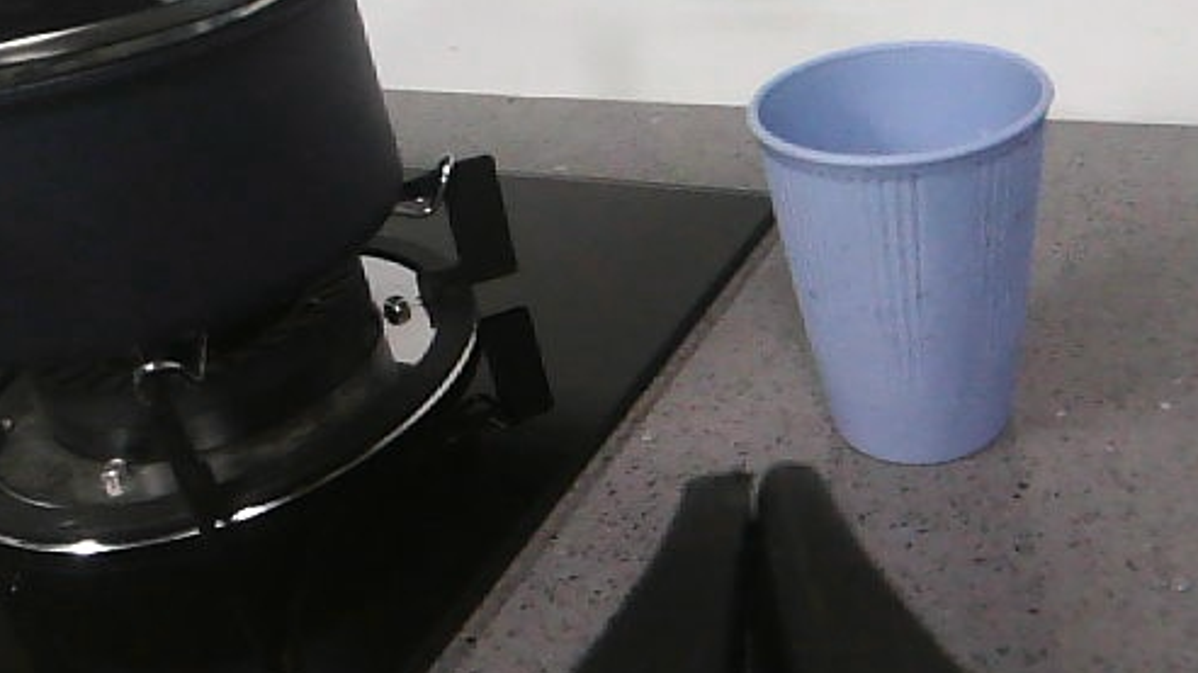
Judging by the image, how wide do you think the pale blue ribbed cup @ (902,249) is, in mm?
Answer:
about 68 mm
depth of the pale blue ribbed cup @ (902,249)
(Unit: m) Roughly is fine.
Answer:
about 0.30 m
